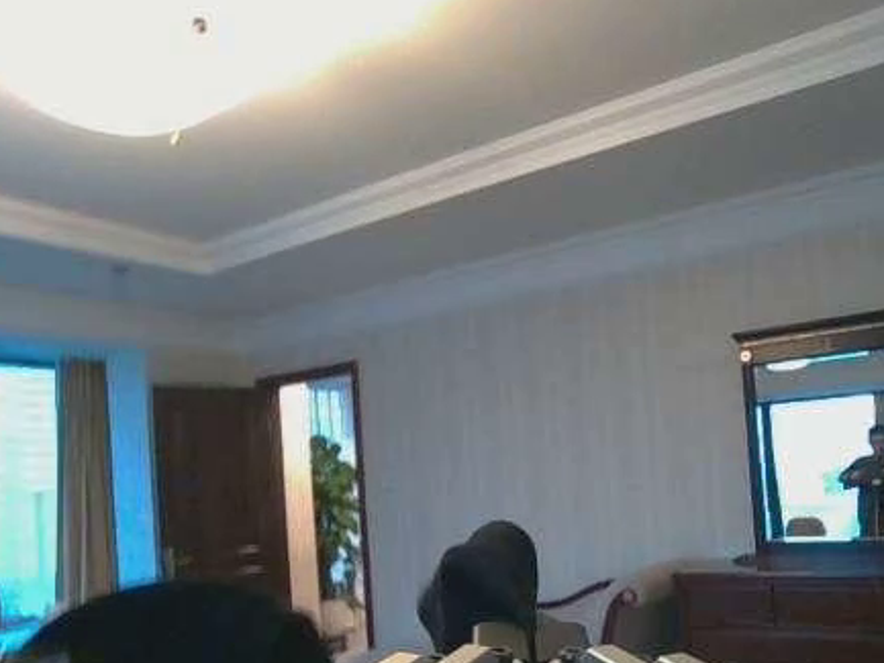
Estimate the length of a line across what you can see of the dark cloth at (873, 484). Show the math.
Physical span ≈ 32.8 cm
Opposite edges: (873, 455), (873, 535)
Span in pixels = 535 - 455 = 80 px
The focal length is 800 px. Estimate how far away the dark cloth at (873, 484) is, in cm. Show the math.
Depth = focal length * physical span / span in pixels = 800 * 32.8 / 80 = 328.0 cm
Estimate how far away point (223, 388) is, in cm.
509.5
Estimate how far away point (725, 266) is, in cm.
363.2
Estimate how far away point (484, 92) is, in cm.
265.2
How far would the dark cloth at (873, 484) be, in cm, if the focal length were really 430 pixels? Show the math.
Depth = focal length * physical span / span in pixels = 430 * 32.8 / 80 = 176.3 cm
